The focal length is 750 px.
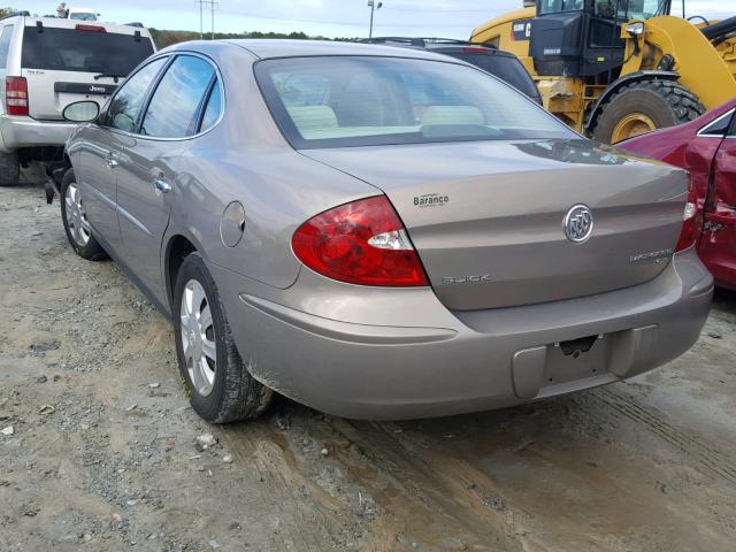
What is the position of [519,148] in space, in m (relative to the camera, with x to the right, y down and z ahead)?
(0.58, -0.49, 2.88)

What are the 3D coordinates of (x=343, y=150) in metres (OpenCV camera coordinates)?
(-0.09, -0.46, 2.76)

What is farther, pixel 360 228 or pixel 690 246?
pixel 690 246

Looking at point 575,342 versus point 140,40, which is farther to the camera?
point 140,40

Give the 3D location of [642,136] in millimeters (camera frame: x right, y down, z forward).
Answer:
(2029, -1034, 5555)

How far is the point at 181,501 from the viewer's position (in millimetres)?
2715

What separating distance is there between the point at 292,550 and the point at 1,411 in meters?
1.66

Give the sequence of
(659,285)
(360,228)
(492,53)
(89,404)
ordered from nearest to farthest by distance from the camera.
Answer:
(360,228) < (659,285) < (89,404) < (492,53)

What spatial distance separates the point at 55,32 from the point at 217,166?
6778 millimetres

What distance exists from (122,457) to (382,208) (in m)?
1.54

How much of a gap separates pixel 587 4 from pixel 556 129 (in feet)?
25.8

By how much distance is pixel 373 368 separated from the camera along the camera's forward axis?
235cm

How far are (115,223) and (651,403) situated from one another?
3006mm

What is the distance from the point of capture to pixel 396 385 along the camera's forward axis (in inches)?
93.0

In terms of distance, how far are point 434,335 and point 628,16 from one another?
31.9ft

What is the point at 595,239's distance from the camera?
8.53ft

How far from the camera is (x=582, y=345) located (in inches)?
103

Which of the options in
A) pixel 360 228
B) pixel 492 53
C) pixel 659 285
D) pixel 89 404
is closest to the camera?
pixel 360 228

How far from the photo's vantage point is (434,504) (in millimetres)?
2721

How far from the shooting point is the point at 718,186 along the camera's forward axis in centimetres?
479

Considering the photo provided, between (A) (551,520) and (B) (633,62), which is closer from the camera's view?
(A) (551,520)

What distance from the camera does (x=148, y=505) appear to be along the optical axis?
8.82ft

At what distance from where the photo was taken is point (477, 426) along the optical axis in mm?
3307
